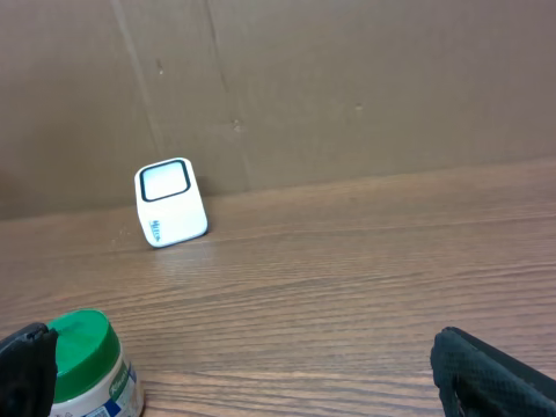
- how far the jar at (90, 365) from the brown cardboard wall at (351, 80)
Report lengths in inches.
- 19.0 inches
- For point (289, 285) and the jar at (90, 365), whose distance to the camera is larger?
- point (289, 285)
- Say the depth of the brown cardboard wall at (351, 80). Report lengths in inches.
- 21.6 inches
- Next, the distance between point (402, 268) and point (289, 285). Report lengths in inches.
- 4.7 inches
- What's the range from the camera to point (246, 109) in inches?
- 23.3 inches
